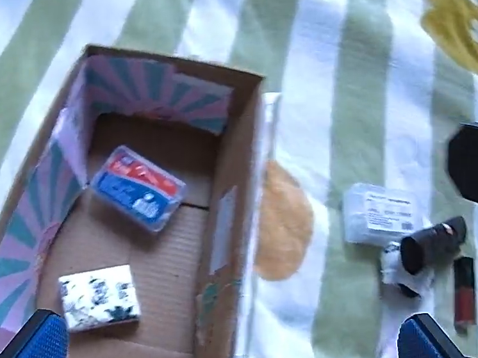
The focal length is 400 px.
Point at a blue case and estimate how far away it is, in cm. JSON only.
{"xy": [138, 189], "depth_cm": 37.6}
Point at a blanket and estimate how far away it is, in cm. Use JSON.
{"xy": [330, 23], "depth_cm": 52.0}
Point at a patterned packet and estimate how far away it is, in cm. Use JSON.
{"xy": [100, 298], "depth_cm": 33.0}
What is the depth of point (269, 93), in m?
0.480
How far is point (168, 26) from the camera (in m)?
0.488
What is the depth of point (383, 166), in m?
0.476
